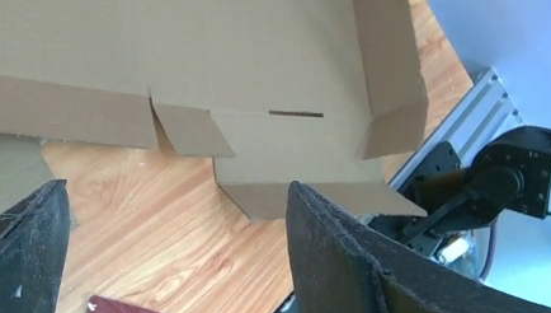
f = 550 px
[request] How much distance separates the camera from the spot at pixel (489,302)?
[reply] 8.2 centimetres
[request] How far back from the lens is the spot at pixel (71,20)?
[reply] 39.7 centimetres
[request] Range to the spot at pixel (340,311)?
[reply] 10.4 centimetres
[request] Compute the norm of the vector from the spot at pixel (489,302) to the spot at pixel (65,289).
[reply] 32.0 centimetres
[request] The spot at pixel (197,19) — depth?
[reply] 48.3 centimetres
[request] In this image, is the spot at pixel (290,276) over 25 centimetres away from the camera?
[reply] yes
